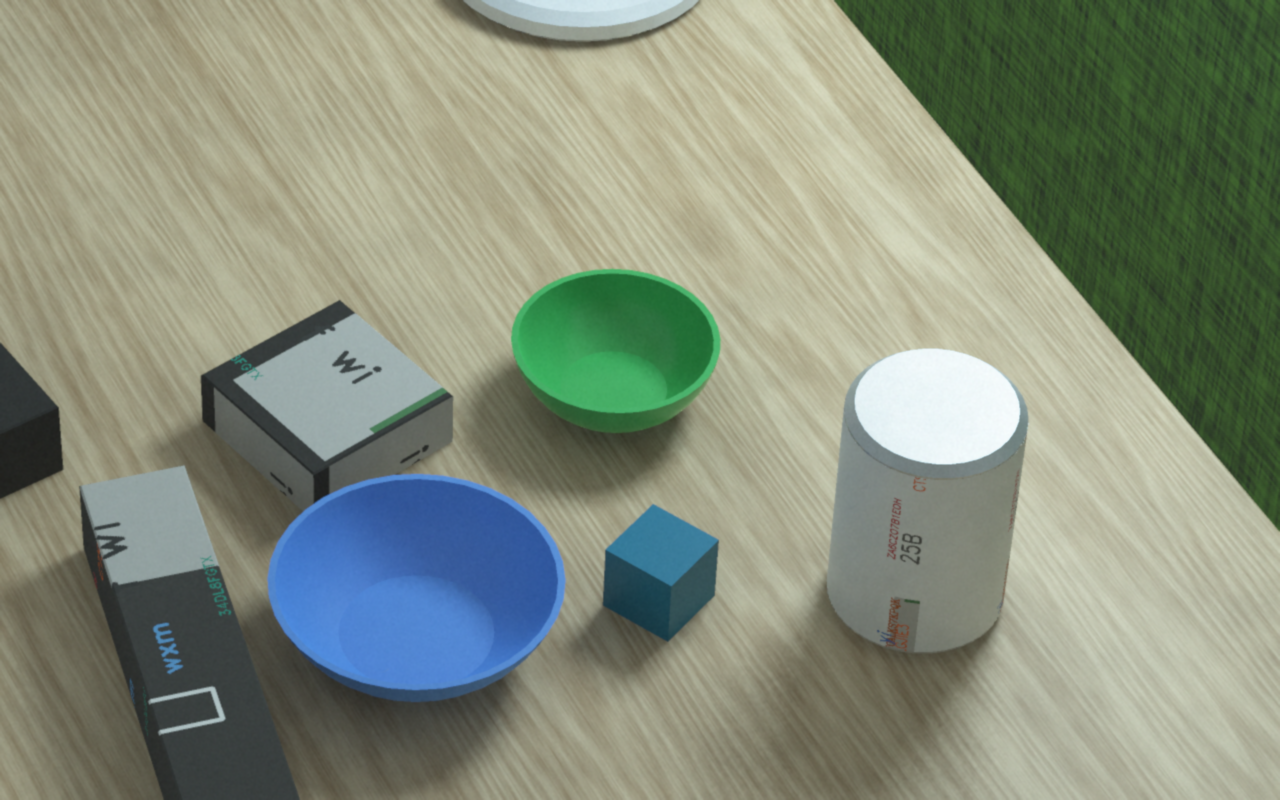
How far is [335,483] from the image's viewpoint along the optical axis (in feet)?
6.099

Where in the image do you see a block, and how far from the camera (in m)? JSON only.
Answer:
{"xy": [660, 572], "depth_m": 1.805}

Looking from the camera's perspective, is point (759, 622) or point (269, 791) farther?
point (759, 622)

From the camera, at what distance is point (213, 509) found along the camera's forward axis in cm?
186.8

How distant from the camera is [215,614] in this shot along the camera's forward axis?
177.2 cm

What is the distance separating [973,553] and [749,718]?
113mm

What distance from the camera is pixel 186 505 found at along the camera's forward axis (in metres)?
1.815

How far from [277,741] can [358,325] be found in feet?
0.816

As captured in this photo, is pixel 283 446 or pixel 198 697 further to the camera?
pixel 283 446

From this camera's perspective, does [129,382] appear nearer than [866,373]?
No

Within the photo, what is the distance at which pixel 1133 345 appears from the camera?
2.333 m

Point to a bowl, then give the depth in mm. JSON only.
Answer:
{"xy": [615, 348], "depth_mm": 1941}

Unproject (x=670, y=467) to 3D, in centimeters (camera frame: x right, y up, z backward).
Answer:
(1.3, -2.9, -189.6)

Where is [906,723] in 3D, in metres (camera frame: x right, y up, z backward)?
(0.108, -0.131, -1.796)

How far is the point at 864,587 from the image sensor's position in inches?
71.03

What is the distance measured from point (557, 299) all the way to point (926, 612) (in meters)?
0.238

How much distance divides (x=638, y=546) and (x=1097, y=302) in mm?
603

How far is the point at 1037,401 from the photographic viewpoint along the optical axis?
76.15 inches

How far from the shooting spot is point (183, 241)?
6.519ft
